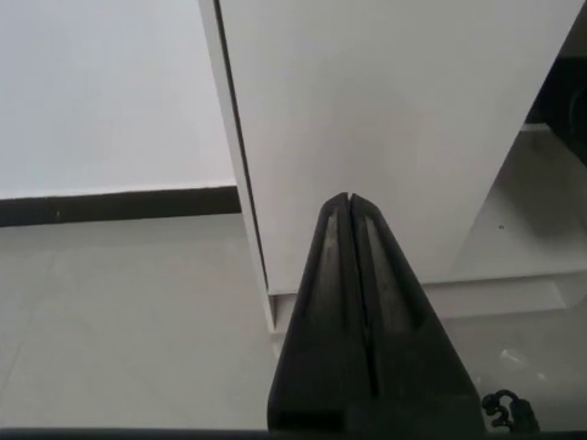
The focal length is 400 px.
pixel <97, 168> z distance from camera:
741 millimetres
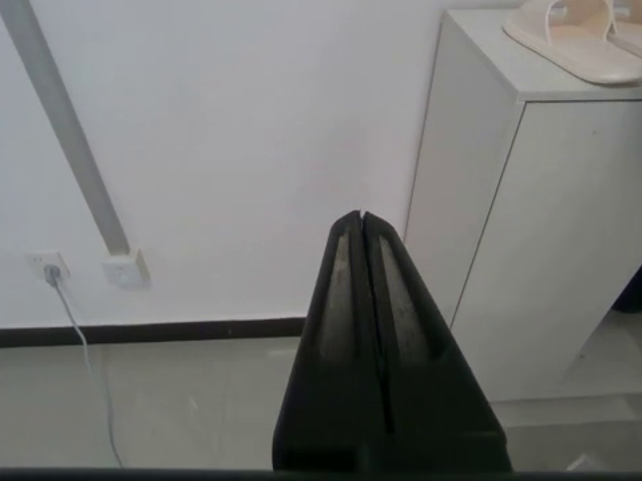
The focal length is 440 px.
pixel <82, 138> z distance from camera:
759 millimetres
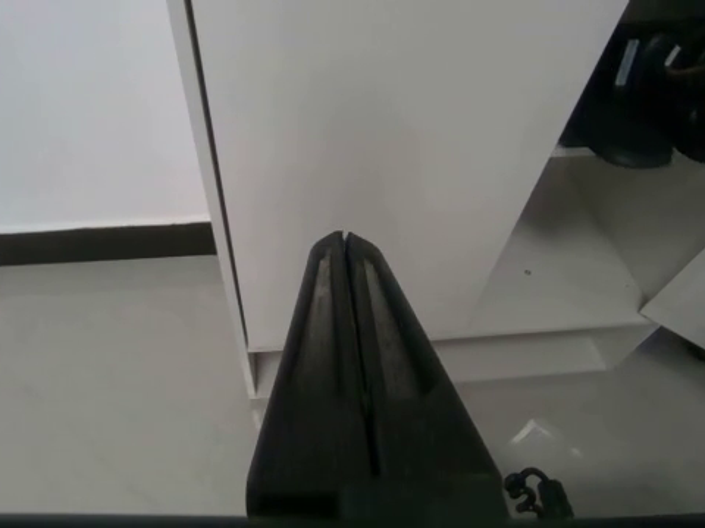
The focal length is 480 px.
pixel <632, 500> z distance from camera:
670 millimetres
